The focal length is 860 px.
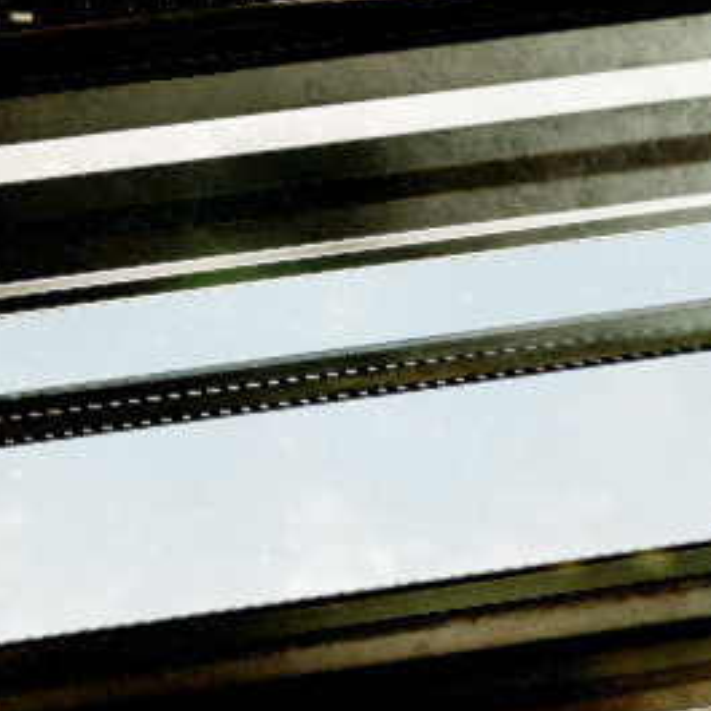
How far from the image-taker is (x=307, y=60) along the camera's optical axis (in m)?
1.95

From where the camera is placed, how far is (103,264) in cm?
230

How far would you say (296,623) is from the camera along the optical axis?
8.42ft

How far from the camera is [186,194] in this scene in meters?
2.17

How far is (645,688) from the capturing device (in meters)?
2.45

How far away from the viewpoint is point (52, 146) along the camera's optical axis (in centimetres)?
209

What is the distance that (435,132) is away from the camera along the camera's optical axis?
206cm

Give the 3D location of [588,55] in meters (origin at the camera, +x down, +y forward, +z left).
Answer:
(-0.63, 1.94, -0.52)

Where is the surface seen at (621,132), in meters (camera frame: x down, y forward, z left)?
(-0.51, 2.06, -0.64)

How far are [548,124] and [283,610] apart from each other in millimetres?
1548

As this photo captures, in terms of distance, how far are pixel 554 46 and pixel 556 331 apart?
2.66 ft

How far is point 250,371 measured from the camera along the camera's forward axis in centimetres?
255

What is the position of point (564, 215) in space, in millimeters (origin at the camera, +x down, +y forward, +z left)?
(-341, 2208, -545)

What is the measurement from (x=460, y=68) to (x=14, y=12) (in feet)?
2.97

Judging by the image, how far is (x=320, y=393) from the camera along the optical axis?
2.58m
